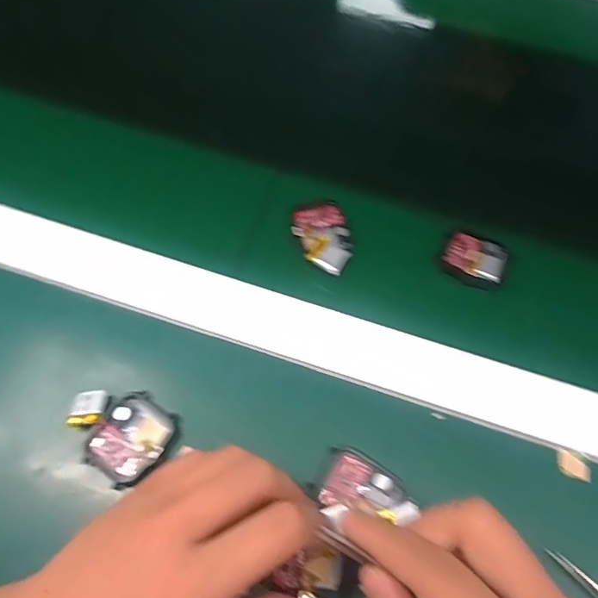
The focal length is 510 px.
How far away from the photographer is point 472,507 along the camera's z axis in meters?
0.203

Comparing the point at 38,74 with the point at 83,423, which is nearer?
the point at 83,423

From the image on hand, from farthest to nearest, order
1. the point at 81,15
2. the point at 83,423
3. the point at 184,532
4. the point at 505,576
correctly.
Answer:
the point at 81,15 > the point at 83,423 > the point at 184,532 > the point at 505,576

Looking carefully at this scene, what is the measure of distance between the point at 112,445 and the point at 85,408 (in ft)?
0.086

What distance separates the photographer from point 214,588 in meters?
0.198

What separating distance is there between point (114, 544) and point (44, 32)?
135.4 cm

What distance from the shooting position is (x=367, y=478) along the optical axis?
0.280 meters

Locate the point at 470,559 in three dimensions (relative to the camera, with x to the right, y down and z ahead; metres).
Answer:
(0.066, 0.100, 0.197)

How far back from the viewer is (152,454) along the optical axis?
0.904 ft

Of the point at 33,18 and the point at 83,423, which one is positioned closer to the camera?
the point at 83,423

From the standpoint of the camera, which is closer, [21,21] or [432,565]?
[432,565]

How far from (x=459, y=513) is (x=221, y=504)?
3.89 inches

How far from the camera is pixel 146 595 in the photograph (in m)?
0.200

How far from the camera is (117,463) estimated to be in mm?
279

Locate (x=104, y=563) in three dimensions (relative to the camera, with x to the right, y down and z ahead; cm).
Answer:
(-8.2, 11.1, 21.7)

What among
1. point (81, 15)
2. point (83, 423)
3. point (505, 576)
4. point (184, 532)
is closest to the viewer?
point (505, 576)

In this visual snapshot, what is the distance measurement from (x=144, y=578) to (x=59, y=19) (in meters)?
1.344

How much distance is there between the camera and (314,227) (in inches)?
14.00

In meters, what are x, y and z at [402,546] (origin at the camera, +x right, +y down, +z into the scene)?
(0.040, 0.096, 0.200)

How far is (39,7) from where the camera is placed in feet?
3.910

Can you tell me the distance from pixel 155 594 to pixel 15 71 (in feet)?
4.696

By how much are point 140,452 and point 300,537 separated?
0.374 ft

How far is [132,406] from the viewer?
291 mm
